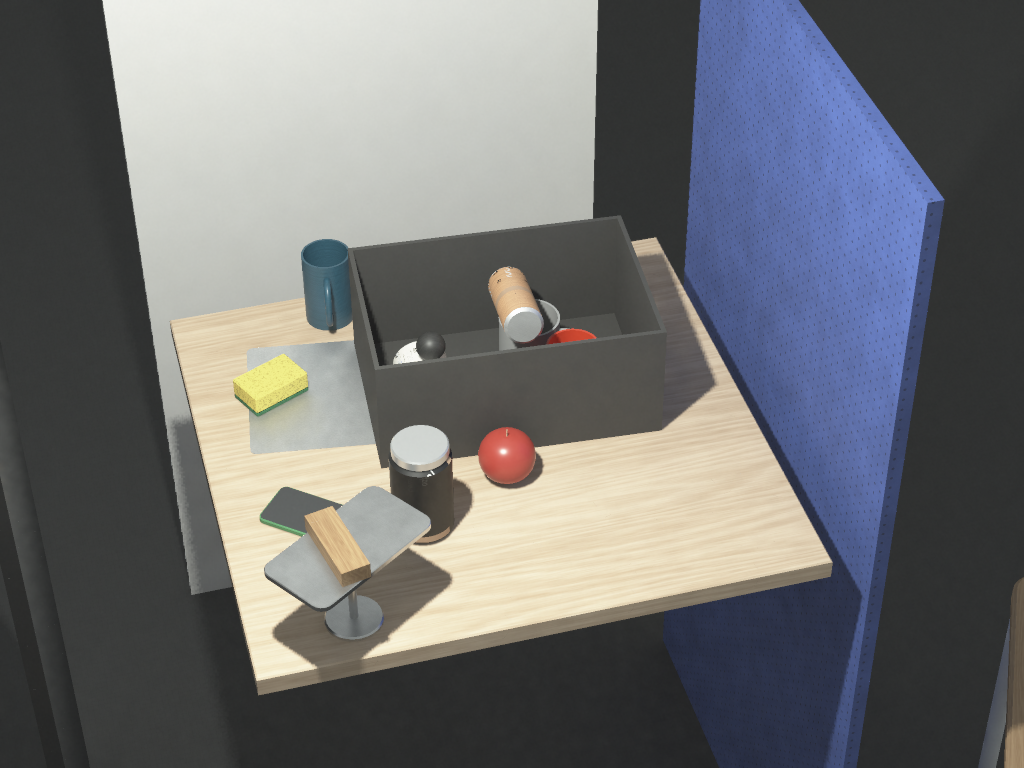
1. Quick one: depth of the mug at pixel <326, 284>?
1: 1.46 m
2: 2.95 m
2: 2.95 m
2. Distance, the sponge at pixel <270, 385> to the point at <453, 328>?
1: 0.28 m
2: 0.61 m
1: 0.28 m
3. Depth of the point at <231, 616> minus depth of the ball at pixel <430, 345>?
1: 1.02 m
2: 0.55 m
3: 0.29 m
1: 1.02 m
4. If I drew a straight line from the point at <717, 297> to the ball at pixel <430, 345>, how long would it be?
1: 1.02 m
2: 0.51 m
2: 0.51 m
5. Give me the range from the camera to the sponge at pixel <270, 385>.
1: 1.70 m
2: 2.88 m
2: 2.88 m
6. For this image, is the can at pixel <515, 305> less than 5 m away from the camera?
1: No
2: Yes
2: Yes
